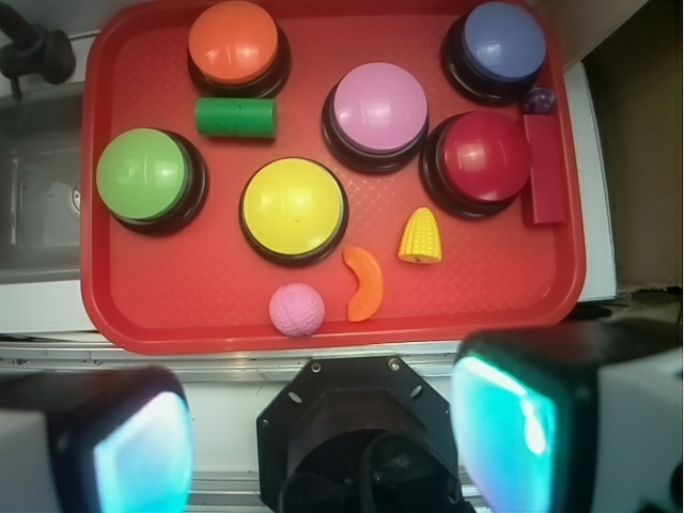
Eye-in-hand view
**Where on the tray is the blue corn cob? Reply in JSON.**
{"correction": "The corn cob is yellow, not blue", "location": "below the red button, to the right of the orange curved piece"}

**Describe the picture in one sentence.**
A red tray beside a sink holds six colourful domed buttons and several small objects, including a green cylinder and a toy corn cob, with parts of a gripper at the bottom of the view.

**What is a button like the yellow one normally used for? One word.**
Pressing

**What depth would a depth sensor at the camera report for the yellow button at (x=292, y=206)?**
26.1 cm

